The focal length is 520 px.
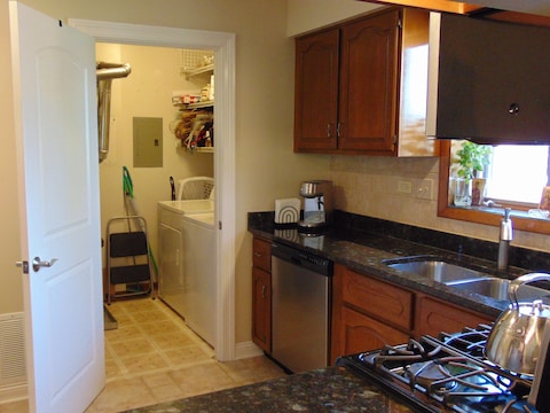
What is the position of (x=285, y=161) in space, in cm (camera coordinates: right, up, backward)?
(7, 31, -357)

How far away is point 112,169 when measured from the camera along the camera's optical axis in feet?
15.8

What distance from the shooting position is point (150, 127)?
16.3 feet

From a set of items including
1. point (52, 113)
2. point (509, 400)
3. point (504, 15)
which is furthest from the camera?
point (52, 113)

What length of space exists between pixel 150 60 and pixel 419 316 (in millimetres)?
3739

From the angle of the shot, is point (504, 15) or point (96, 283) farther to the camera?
point (96, 283)

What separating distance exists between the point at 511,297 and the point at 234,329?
99.8 inches

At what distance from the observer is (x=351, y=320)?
2.64m

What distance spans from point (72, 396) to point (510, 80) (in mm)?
2617

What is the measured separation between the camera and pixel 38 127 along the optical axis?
91.2 inches

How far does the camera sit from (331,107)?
318 centimetres

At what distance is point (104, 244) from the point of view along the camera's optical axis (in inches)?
190

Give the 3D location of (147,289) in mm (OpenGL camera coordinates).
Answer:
(-1245, -809, -5035)

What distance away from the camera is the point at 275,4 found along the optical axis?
342cm

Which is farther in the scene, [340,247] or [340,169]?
[340,169]

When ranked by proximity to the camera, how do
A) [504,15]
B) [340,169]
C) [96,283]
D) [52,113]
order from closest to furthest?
[504,15] → [52,113] → [96,283] → [340,169]

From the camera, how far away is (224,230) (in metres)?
3.40

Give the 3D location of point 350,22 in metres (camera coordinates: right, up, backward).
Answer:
(0.42, 1.04, -3.00)

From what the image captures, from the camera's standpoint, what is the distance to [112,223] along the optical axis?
4.83 m

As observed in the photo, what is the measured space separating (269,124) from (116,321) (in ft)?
6.77

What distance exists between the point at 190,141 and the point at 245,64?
1603 mm

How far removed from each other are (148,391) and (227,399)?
2.09 meters

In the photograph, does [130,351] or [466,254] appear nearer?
[466,254]
